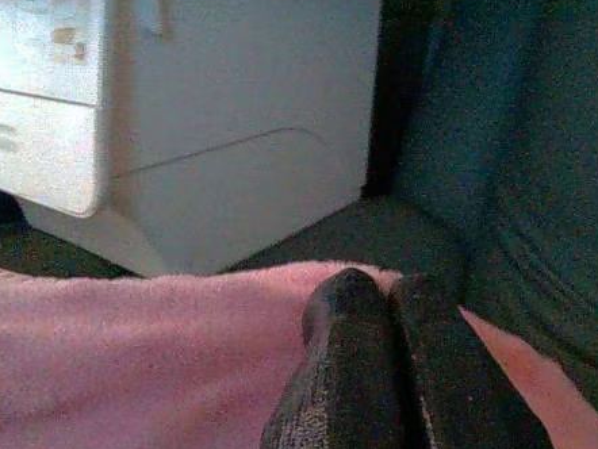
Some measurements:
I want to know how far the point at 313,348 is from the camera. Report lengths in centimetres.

approximately 7.3 cm

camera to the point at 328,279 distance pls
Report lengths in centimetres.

approximately 9.4 cm

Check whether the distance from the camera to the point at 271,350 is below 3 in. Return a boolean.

false

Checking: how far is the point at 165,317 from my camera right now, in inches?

approximately 4.2 in

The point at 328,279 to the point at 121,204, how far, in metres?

approximately 0.370 m

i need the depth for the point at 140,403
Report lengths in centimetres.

approximately 9.5 cm

